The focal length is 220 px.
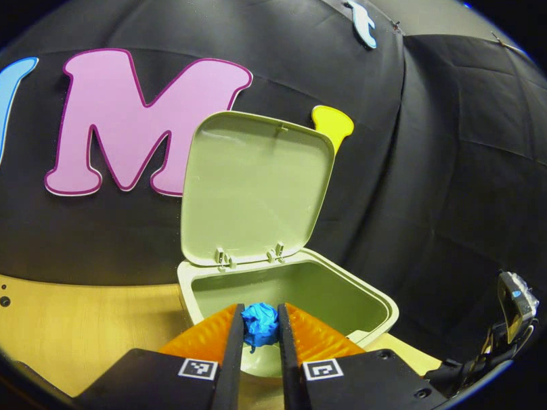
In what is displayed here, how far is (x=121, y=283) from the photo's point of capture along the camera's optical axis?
1.310 feet

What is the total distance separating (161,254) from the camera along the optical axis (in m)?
0.402

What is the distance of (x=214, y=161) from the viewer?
0.689 feet

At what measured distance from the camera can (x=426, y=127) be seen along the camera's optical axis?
0.531 meters

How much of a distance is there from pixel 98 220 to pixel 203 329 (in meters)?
0.356

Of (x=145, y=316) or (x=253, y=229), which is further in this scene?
(x=145, y=316)

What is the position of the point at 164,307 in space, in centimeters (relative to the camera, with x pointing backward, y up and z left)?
(-43.3, -29.0, 26.6)

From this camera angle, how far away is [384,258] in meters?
0.657

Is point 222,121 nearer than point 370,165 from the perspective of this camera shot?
Yes

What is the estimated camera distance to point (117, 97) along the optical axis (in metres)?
0.241

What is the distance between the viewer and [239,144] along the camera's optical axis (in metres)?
0.217

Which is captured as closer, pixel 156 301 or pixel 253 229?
pixel 253 229

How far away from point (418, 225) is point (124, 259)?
799mm

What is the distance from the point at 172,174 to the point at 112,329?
41.4cm

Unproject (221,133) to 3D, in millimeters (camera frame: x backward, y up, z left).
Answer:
(-202, 82, 51)

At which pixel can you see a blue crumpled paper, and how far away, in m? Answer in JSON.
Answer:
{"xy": [260, 322], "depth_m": 0.115}

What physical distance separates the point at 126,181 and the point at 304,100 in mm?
406

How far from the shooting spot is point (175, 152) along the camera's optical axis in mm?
336
